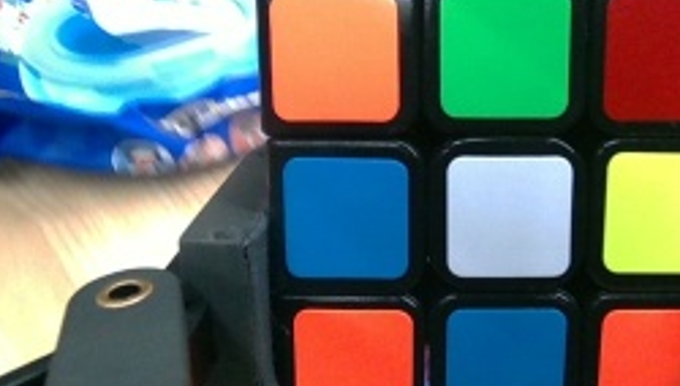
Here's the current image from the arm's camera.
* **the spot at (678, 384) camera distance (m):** 0.075
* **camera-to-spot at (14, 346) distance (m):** 0.200
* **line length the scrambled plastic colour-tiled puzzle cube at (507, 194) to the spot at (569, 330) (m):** 0.021
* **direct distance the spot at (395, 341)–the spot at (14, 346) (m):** 0.162
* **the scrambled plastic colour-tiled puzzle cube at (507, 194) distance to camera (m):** 0.071
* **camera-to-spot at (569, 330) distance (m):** 0.075
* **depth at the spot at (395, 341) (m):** 0.079
